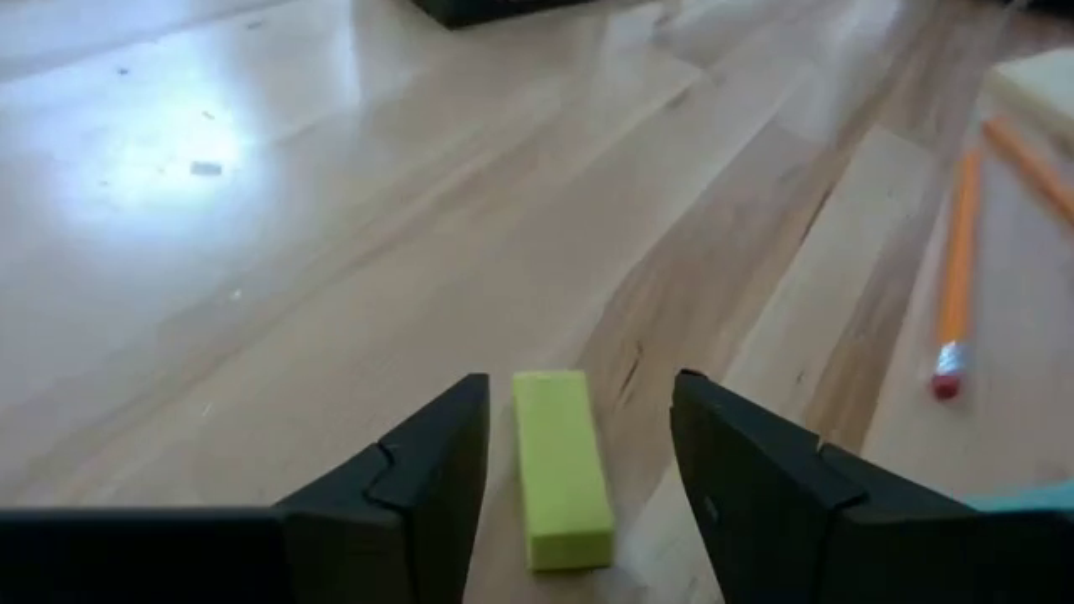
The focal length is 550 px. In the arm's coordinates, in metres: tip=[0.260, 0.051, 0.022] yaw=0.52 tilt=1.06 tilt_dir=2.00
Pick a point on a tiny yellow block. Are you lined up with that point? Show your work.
Tiny yellow block: pixel (557, 467)
Where the gripper would land if lowered straight down: (556, 476)
Gap right in the image: about 0.001 m
Gap up in the image: about 0.003 m
Image right, in the arm's axes = (cos(yaw), sin(yaw)) = (cos(0.52), sin(0.52)) = (0.868, 0.497)
Image up, in the arm's axes = (-sin(yaw), cos(yaw)) = (-0.497, 0.868)
Move = gap right * image right + gap up * image up = 0.001 * (0.868, 0.497) + 0.003 * (-0.497, 0.868) = (-0.001, 0.003) m
Target = tip + move = (0.260, 0.051) + (-0.001, 0.003) = (0.259, 0.054) m
Length of the move = sqrt((-0.001)^2 + 0.003^2) = 0.003 m
Lined up (within 0.02 m)? 0.003 < 0.02, so yes
